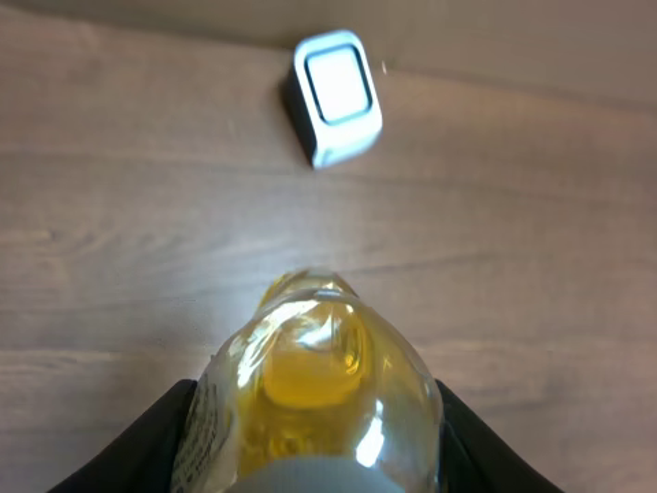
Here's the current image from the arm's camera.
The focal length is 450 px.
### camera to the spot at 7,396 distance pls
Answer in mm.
402 millimetres

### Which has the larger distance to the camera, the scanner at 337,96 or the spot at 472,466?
the scanner at 337,96

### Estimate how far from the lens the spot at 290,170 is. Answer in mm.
545 millimetres

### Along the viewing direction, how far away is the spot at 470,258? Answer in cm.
60.2 centimetres

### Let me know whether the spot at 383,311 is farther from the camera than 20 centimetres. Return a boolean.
true

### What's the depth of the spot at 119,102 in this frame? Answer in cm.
49.4 centimetres

